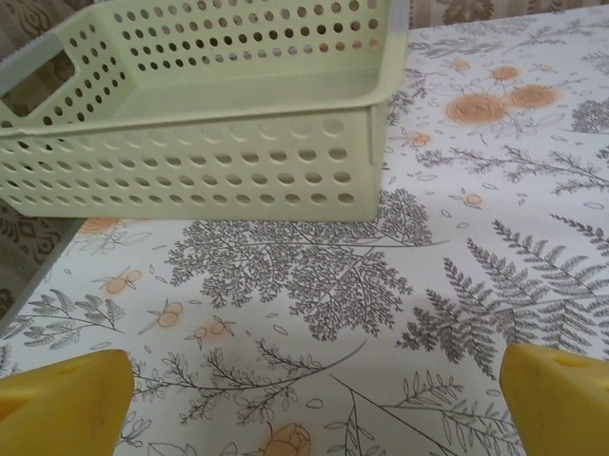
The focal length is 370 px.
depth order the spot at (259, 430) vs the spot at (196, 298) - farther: The spot at (196, 298).
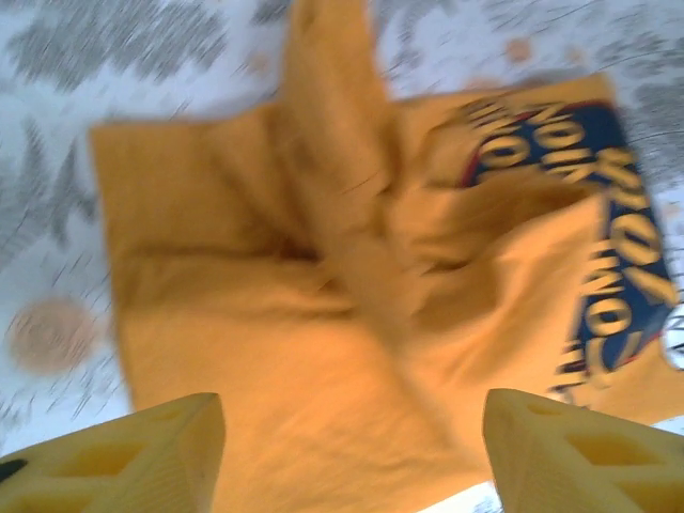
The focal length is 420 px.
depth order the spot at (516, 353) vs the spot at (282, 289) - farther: The spot at (282, 289).
